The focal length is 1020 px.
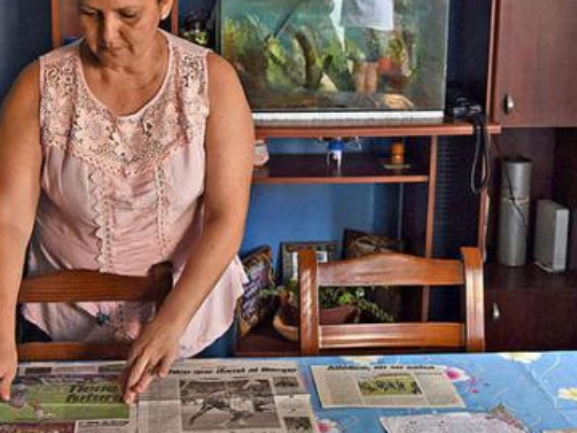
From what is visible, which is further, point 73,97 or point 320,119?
point 320,119

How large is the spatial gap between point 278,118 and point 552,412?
4.35 feet

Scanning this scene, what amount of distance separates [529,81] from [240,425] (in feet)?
5.34

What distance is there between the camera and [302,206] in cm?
318

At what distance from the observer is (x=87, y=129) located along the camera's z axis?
1902mm

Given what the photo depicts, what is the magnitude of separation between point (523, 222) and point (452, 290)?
30 centimetres

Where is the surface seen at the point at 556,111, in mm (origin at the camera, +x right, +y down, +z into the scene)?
(738, -293, 2880)

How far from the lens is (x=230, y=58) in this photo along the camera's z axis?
275cm

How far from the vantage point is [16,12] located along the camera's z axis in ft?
9.42

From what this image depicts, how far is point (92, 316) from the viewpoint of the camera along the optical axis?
199 centimetres

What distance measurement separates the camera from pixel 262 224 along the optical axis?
10.4 ft

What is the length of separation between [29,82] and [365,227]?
61.0 inches

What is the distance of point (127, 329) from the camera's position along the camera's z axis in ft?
6.42

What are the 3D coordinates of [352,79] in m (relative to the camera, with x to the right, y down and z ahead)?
(0.17, -0.38, 2.80)

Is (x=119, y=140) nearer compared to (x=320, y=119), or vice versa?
(x=119, y=140)

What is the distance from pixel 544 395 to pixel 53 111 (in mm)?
996

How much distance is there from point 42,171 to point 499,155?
1.64 meters

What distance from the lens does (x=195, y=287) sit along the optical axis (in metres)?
1.80

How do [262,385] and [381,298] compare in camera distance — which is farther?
[381,298]

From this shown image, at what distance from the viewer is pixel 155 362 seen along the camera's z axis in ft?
5.58

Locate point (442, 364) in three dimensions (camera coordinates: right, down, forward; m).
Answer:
(0.26, 0.25, 1.82)
